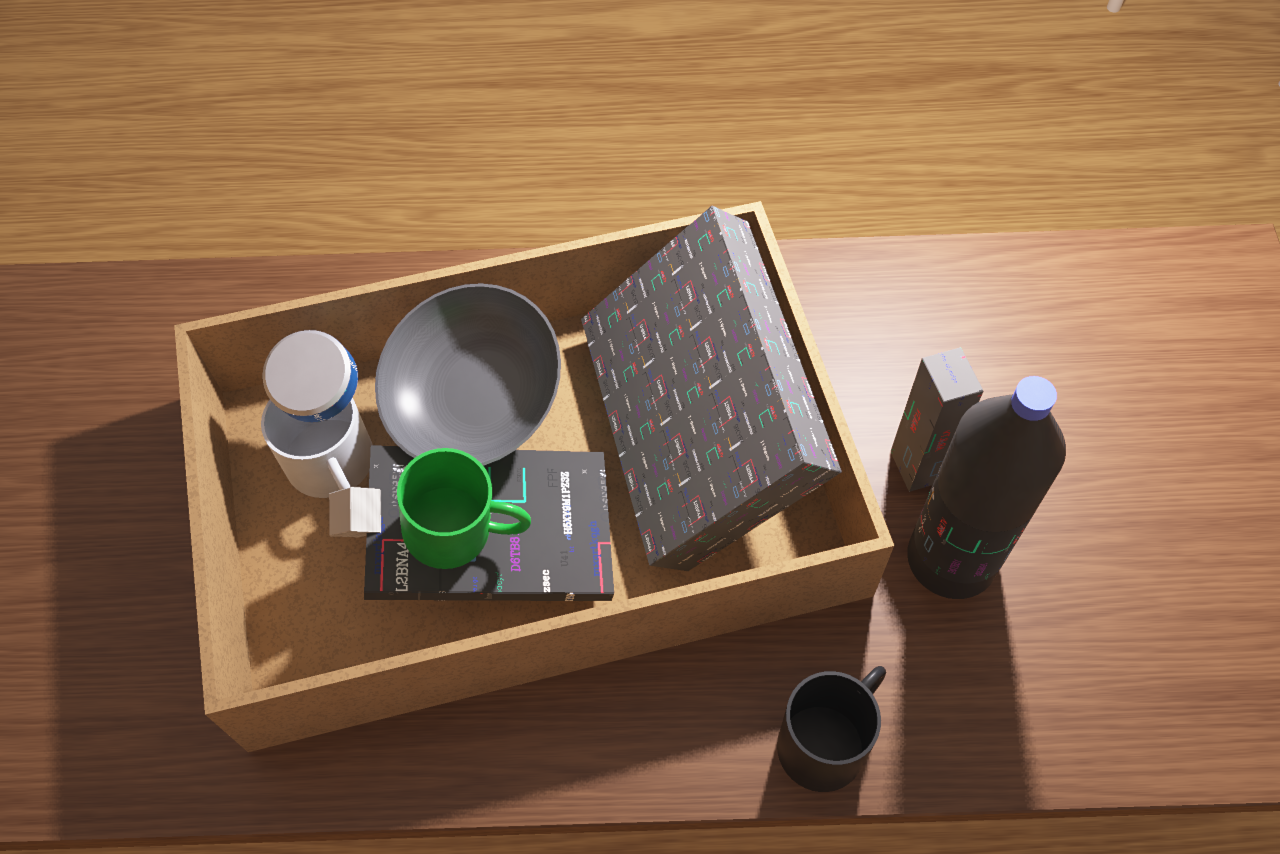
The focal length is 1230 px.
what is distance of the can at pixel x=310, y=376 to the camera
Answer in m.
1.169 m
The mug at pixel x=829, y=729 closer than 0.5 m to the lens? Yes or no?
no
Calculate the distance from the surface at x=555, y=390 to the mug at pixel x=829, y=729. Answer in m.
0.399 m
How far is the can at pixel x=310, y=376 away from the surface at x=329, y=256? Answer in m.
0.270 m
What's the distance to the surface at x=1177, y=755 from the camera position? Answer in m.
1.102 m
